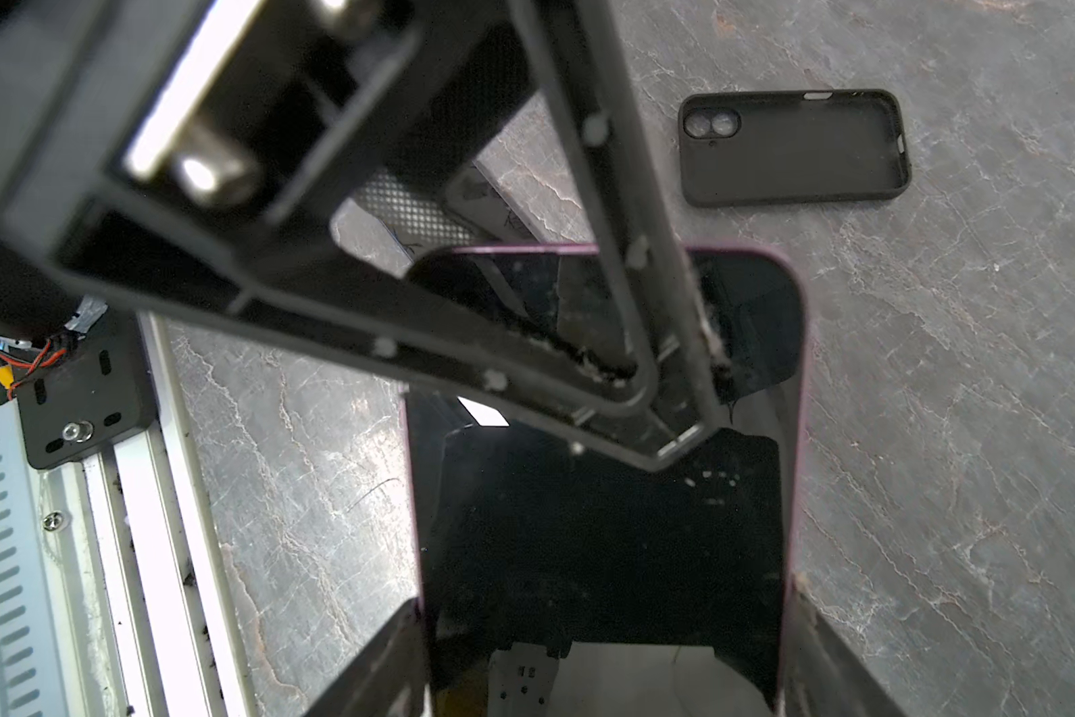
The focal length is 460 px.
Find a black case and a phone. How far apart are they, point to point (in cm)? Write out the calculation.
Black case: at (818, 146), depth ≈ 31.3 cm
Phone: at (602, 576), depth ≈ 8.9 cm
Offset in the image plane ≈ 23.2 cm
Depth offset = 31.3 - 8.9 = 22.4 cm
Distance = sqrt(offset in the image plane^2 + depth offset^2) = sqrt(23.2^2 + 22.4^2) = 32.2 cm
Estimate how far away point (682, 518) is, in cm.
8.7
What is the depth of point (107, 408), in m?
0.279
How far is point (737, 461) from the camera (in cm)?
8.4
